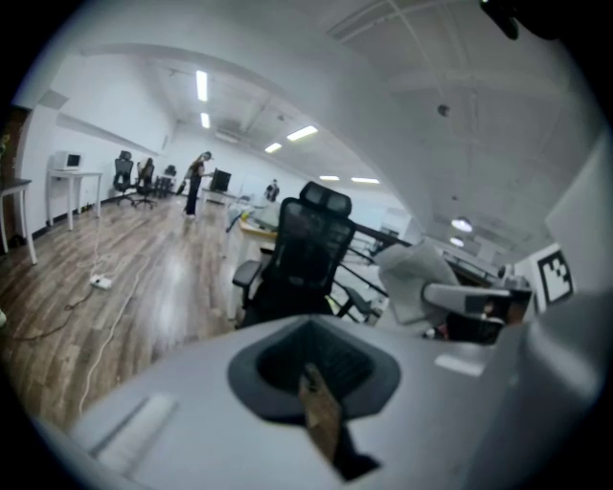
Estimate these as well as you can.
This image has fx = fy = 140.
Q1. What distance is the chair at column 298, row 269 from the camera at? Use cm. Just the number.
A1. 90.2

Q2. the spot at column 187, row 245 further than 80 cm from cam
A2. yes

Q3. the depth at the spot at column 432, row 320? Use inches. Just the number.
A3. 5.6

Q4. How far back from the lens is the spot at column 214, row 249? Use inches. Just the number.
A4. 75.9

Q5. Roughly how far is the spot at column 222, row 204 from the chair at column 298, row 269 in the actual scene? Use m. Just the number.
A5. 5.271

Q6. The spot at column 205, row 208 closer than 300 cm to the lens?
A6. no

